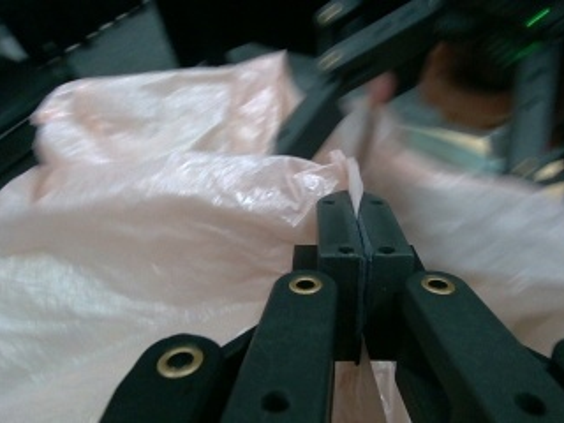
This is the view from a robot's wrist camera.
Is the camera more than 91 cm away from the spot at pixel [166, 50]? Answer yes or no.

yes

